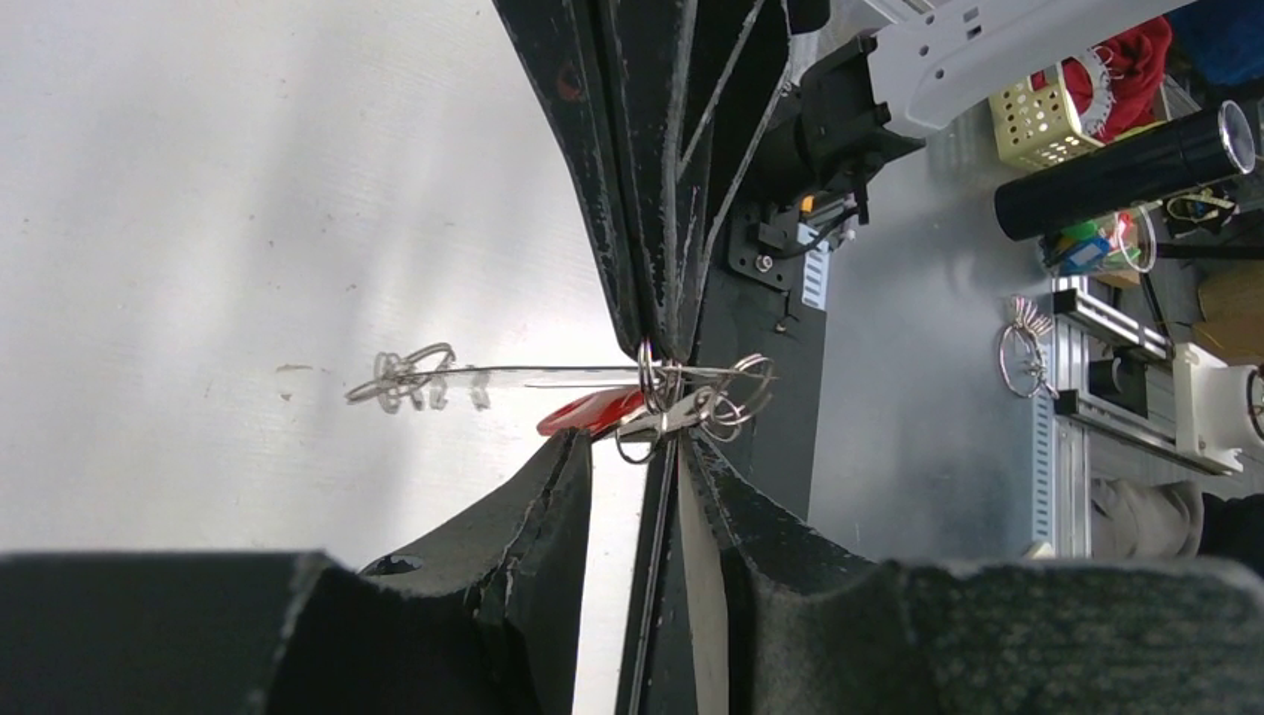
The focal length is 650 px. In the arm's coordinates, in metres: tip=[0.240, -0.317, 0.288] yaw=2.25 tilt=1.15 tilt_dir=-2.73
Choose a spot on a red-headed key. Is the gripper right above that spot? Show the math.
Red-headed key: at (589, 411)
Going straight down, the gripper lands at: (406, 474)
Gap right in the image ~ -0.007 m, after correcting for the viewing angle (in raw pixels, the point is right of the landing spot)
Gap up in the image ~ 0.008 m
Image right, in the arm's axes = (cos(yaw), sin(yaw)) = (cos(2.25), sin(2.25)) = (-0.628, 0.778)
Image up, in the arm's axes = (-sin(yaw), cos(yaw)) = (-0.778, -0.628)
Move = gap right * image right + gap up * image up = -0.007 * (-0.628, 0.778) + 0.008 * (-0.778, -0.628) = (-0.002, -0.010) m
New position = tip + move = (0.240, -0.317) + (-0.002, -0.010) = (0.238, -0.327) m
Distance to move = sqrt((-0.002)**2 + (-0.010)**2) = 0.010 m
Lined up (within 0.02 m)? 0.010 < 0.02, so yes
